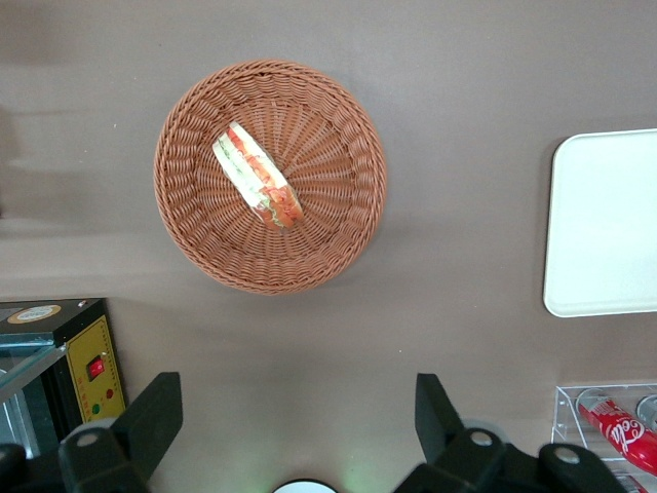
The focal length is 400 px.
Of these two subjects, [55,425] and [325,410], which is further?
[325,410]

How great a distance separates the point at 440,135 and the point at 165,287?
45.1cm

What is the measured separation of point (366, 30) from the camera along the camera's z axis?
50.2 cm

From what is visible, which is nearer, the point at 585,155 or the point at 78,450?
the point at 78,450

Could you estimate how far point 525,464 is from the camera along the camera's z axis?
0.329ft

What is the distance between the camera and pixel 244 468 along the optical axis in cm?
68.2

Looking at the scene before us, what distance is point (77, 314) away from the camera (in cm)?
52.9

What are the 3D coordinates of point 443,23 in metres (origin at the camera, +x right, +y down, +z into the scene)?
(0.142, -0.289, 0.500)

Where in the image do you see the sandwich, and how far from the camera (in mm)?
(257,176), 453 mm

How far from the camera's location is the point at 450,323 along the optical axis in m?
0.608

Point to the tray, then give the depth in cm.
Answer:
[603, 223], 56.5 cm

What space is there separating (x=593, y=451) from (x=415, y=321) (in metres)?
0.383

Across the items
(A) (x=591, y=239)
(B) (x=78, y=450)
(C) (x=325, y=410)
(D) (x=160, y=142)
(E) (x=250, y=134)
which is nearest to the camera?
(B) (x=78, y=450)

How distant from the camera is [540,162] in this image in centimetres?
54.4

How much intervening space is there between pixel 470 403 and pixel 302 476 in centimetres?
31.2

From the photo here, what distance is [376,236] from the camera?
57.2 cm

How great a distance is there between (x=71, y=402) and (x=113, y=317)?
137 millimetres

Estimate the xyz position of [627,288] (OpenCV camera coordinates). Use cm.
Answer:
(44.2, 5.4, 59.0)

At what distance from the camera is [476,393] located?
2.104 feet
